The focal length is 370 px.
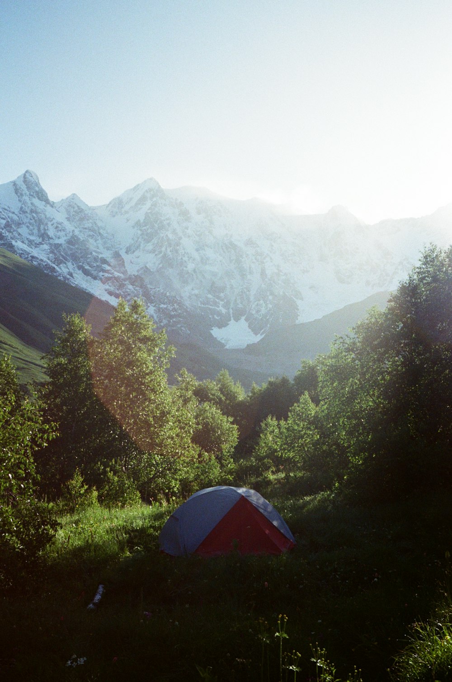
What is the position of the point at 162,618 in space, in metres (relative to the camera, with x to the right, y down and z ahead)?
(-1.20, 5.22, 6.90)

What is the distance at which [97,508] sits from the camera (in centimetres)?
1548

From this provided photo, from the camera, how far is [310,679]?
484cm

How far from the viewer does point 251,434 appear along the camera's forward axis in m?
74.0

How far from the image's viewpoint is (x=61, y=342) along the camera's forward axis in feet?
77.5

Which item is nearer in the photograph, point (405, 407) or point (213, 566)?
point (213, 566)

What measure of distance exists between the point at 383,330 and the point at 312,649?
660 inches

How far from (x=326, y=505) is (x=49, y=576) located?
10.8m

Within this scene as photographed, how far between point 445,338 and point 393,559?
1138cm

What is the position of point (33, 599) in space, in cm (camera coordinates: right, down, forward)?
(-418, 559, 795)

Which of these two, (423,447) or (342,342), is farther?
(342,342)

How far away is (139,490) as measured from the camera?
21.7 metres

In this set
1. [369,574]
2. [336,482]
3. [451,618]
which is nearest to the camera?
[451,618]

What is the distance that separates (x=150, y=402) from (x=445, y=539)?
17342mm

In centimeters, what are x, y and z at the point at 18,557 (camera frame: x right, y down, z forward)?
(-466, 486, 823)

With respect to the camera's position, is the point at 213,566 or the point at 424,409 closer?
the point at 213,566

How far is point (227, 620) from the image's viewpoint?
662cm

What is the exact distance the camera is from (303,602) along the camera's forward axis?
24.9ft

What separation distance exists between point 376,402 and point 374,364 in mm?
2392

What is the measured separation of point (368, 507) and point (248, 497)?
5204 millimetres

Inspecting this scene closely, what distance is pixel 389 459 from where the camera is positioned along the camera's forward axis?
577 inches

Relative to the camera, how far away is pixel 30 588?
327 inches

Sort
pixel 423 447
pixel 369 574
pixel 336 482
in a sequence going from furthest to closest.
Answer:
pixel 336 482, pixel 423 447, pixel 369 574
